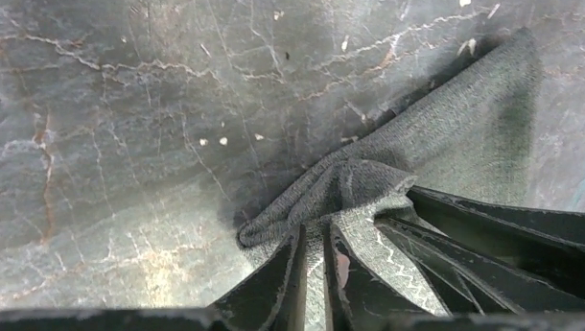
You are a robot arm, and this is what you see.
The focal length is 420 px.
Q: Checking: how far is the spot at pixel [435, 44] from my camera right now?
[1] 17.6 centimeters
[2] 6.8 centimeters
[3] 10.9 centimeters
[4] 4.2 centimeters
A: 1
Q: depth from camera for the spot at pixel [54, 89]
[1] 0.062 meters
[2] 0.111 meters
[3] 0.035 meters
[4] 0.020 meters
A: 2
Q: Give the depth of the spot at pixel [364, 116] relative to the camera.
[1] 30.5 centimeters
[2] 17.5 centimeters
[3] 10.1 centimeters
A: 2
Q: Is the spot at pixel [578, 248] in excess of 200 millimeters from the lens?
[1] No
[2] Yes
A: 1
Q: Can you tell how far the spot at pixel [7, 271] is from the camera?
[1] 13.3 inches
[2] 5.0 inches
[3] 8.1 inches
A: 2
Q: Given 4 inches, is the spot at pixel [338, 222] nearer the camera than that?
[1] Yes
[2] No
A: 2
